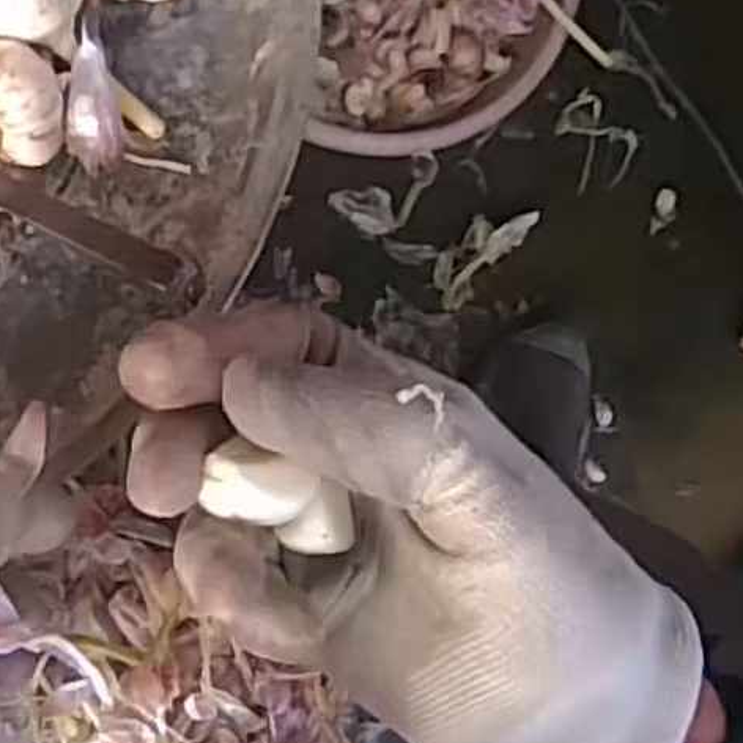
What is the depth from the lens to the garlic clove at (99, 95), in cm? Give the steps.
Edge pixels: (85, 17), (112, 167)
True size across the line of sight ≈ 5.5 cm
Size in pixels = sqrt((112 - 85)^2 + (167 - 17)^2) = 152 px
Focal length ≈ 1040 px
Depth = focal length * true size / size in pixels = 1040 * 5.5 / 152 = 37.6 cm
